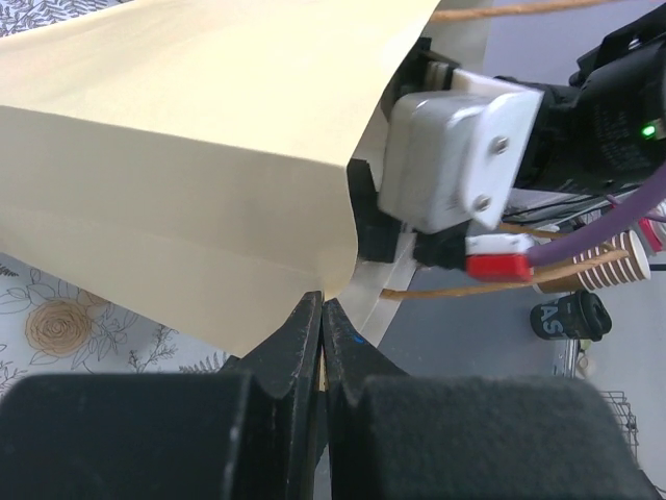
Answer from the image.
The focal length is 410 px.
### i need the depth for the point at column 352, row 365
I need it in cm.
Its depth is about 8.2 cm.

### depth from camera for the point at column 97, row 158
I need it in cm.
14.9 cm or so.

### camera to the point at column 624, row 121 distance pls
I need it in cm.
15.8 cm.

